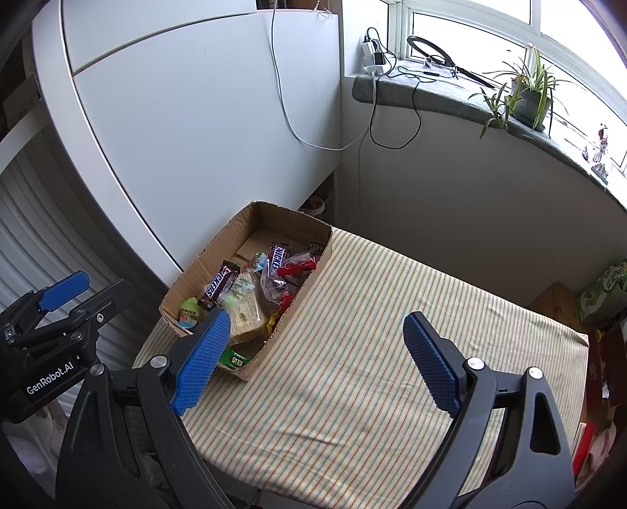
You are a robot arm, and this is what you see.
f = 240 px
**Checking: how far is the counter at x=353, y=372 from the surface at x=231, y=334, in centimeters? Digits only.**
17.1

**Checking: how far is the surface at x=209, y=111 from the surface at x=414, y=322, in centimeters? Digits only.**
37.7

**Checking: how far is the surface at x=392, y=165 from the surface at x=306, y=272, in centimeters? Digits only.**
51.8

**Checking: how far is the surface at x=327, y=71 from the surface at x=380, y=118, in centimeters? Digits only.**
20.4

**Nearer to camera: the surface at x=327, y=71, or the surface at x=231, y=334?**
surface at x=231, y=334

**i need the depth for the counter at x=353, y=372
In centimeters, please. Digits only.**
29.5

